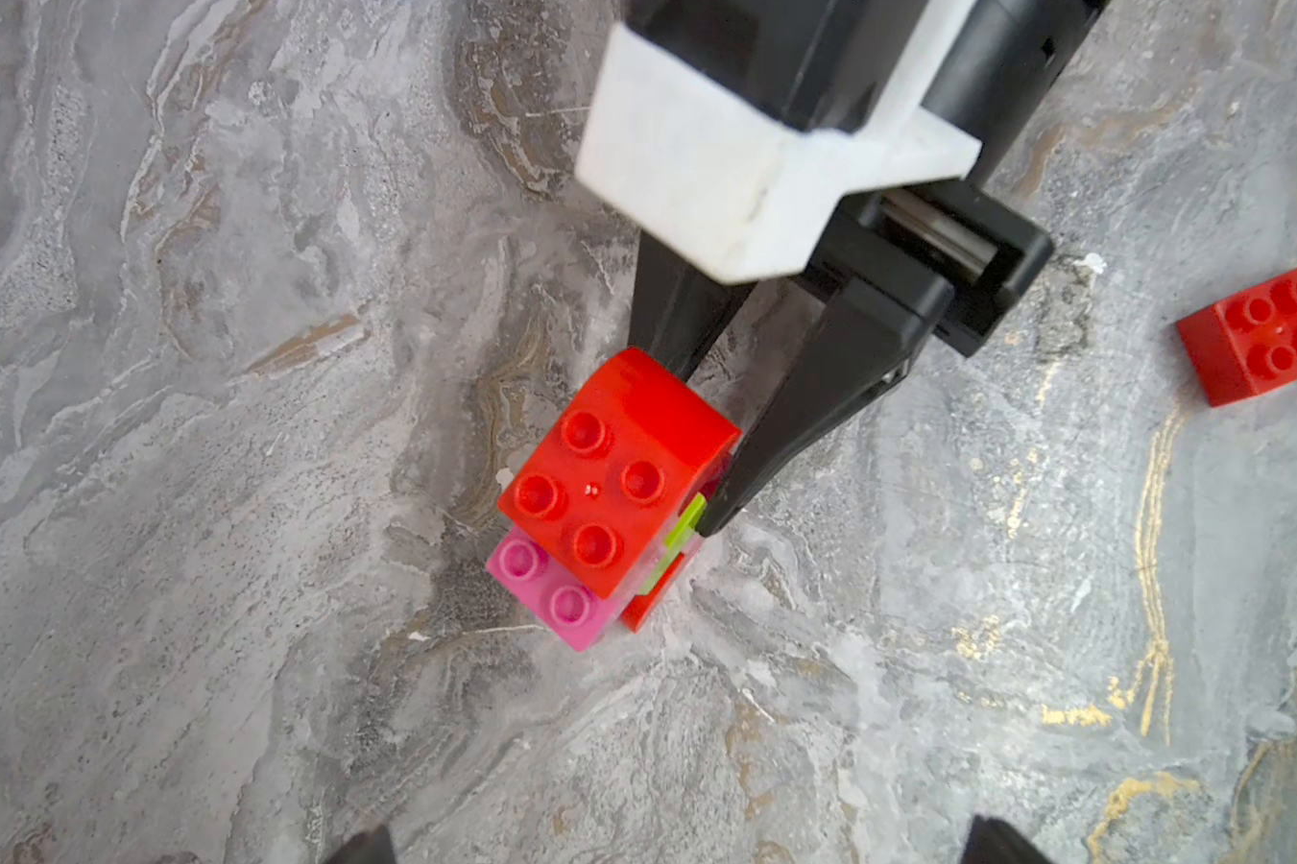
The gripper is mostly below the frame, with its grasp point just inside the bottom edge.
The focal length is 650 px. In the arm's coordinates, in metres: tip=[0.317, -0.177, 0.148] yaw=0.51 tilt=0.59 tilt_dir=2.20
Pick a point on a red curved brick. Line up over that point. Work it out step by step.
Red curved brick: at (617, 470)
Going straight down, the gripper lands at: (713, 685)
Error right in the picture ~ -0.019 m
Error up in the picture ~ 0.061 m
Picture right, in the arm's axes = (cos(yaw), sin(yaw)) = (cos(0.51), sin(0.51)) = (0.873, 0.488)
Picture up, in the arm's axes = (-sin(yaw), cos(yaw)) = (-0.488, 0.873)
Move = error right * picture right + error up * picture up = -0.019 * (0.873, 0.488) + 0.061 * (-0.488, 0.873) = (-0.046, 0.044) m
Goal = tip + move = (0.317, -0.177) + (-0.046, 0.044) = (0.271, -0.133) m
Length of the move = sqrt((-0.046)**2 + 0.044**2) = 0.064 m
Lined up before moving (within 0.02 m)? 0.064 >= 0.02, so no
